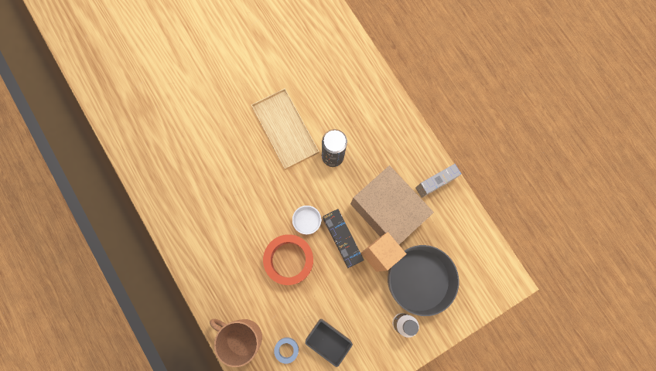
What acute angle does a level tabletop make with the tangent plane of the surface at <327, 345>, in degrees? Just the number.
0

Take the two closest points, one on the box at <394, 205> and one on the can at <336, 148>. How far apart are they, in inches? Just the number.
3.3

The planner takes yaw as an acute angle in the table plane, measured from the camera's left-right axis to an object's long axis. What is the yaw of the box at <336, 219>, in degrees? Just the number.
64

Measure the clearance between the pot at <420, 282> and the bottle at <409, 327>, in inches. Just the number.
0.2

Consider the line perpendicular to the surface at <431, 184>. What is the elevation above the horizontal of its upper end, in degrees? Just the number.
89

